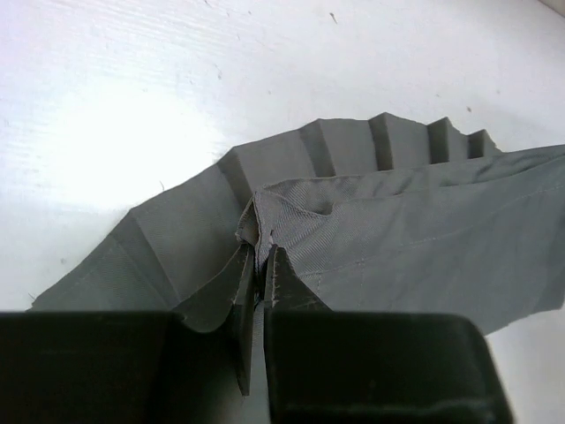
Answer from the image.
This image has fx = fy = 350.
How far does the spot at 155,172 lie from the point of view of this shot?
23.6 centimeters

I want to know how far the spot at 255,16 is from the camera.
28.6 centimeters

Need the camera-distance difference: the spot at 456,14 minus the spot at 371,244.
15.9 centimeters

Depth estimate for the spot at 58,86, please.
21.4 centimeters

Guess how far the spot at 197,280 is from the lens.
22.1 centimeters

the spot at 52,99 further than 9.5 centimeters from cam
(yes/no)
yes

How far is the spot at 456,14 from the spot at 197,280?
44.4 centimeters

